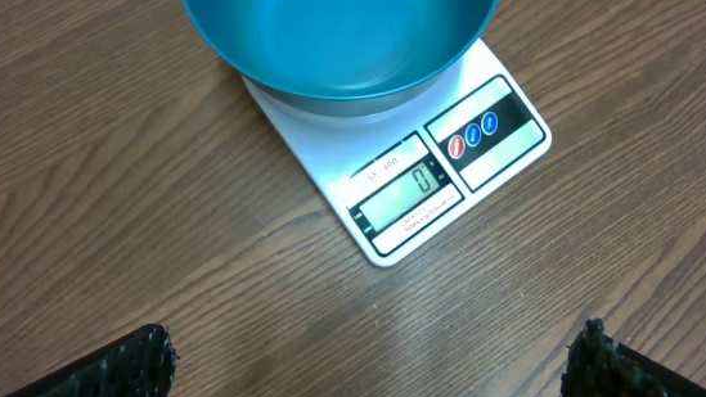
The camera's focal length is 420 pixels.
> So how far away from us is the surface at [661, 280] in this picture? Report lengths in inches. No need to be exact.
11
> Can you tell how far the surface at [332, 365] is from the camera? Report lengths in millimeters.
266
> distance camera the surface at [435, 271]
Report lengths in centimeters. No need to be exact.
28
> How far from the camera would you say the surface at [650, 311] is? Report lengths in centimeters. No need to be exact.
27
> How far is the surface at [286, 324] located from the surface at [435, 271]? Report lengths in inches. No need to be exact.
4
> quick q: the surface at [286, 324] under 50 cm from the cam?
Yes.
